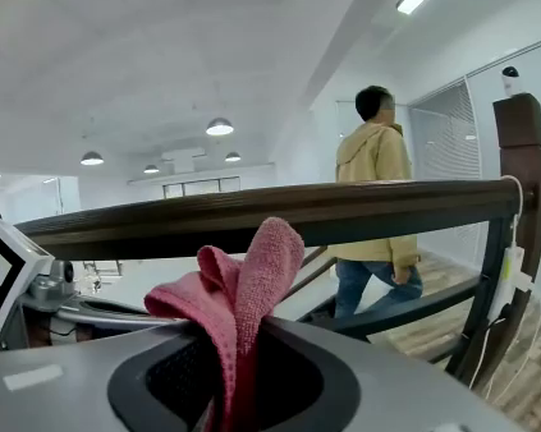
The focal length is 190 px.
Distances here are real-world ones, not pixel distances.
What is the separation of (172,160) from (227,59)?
3.610 m

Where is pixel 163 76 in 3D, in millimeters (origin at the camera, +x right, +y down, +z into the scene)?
(-1762, -2469, 2606)

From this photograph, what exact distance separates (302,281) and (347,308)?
0.608 meters

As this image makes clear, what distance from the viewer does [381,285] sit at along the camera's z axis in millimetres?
1652

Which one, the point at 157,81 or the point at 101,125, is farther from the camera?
the point at 101,125

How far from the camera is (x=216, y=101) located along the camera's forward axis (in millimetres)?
3769

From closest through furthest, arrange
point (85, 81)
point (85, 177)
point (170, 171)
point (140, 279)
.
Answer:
point (140, 279) < point (85, 81) < point (85, 177) < point (170, 171)

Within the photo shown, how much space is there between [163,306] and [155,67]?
12.452 feet

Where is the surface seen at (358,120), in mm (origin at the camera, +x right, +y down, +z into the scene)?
(1311, -1383, 2609)

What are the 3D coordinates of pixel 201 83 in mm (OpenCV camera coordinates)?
(-1220, -2521, 3091)

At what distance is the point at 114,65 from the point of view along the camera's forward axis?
1954 millimetres

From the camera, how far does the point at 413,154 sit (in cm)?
257.3

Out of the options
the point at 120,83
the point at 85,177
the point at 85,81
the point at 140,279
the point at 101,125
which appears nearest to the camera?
the point at 140,279

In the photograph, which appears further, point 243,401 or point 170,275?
point 170,275

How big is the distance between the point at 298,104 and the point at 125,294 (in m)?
2.906

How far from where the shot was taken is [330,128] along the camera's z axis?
8.098ft

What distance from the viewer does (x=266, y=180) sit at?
668.6 centimetres

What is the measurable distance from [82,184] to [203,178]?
395.9 centimetres

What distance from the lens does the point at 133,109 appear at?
125.68 inches

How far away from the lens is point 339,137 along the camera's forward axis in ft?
8.139

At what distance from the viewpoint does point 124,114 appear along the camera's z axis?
3223 millimetres

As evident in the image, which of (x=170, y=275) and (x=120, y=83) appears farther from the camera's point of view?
(x=120, y=83)

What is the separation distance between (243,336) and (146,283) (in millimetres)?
1944
